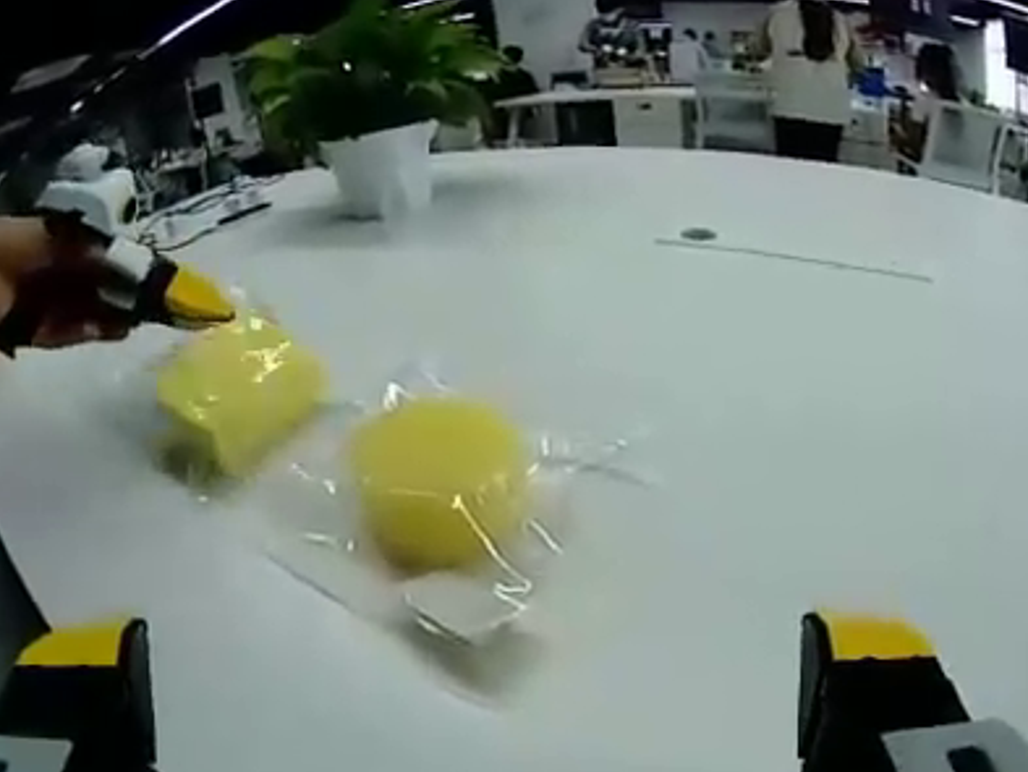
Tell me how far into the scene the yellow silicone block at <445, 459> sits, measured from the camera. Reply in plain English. It's about 228 millimetres away.
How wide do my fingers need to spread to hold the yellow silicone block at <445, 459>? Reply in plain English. Something like 71 millimetres.
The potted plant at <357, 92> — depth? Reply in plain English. 655 millimetres or so.
